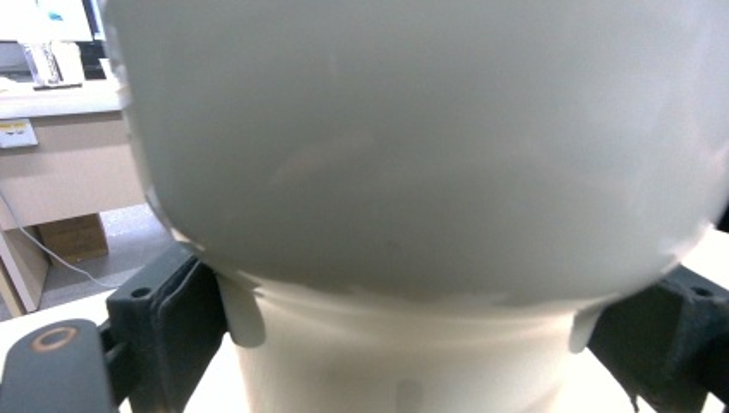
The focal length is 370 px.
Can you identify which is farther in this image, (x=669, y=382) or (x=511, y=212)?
(x=669, y=382)

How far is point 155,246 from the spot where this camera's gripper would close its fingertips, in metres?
1.942

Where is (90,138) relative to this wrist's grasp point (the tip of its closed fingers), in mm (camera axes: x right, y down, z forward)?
(-946, -241, 1150)

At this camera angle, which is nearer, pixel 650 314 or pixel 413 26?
pixel 413 26

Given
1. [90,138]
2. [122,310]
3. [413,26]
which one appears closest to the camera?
[413,26]

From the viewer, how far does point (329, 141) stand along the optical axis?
0.044 m

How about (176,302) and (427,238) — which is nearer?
(427,238)

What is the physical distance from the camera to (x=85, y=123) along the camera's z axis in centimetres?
123.8

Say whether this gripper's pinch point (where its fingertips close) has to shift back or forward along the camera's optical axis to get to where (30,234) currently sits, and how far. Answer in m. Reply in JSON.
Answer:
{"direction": "forward", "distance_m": 1.266}

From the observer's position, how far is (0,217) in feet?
3.947

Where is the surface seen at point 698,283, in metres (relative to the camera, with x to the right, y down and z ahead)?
(0.060, 0.014, 0.066)

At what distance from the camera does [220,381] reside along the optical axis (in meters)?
0.289

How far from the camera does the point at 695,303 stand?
6.2 centimetres

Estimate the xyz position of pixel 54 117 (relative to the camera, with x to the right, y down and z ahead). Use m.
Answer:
(-0.995, -0.285, 1.185)

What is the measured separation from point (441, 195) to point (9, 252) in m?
1.710

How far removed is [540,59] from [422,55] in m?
0.013

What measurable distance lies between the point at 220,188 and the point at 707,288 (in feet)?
0.272

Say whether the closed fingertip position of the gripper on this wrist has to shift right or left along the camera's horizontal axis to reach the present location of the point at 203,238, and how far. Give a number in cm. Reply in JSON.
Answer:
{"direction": "left", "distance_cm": 3.4}

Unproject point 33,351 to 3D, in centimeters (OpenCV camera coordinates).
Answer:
(-5.2, 2.3, 5.8)

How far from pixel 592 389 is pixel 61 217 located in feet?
5.300

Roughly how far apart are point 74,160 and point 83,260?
595mm

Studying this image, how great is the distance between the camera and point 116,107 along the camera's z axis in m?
1.268

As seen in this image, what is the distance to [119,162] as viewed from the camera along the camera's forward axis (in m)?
1.340

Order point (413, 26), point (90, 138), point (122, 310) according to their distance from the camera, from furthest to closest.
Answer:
point (90, 138) → point (122, 310) → point (413, 26)

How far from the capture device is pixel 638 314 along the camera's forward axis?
0.071 m

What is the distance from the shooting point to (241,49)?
1.70 inches
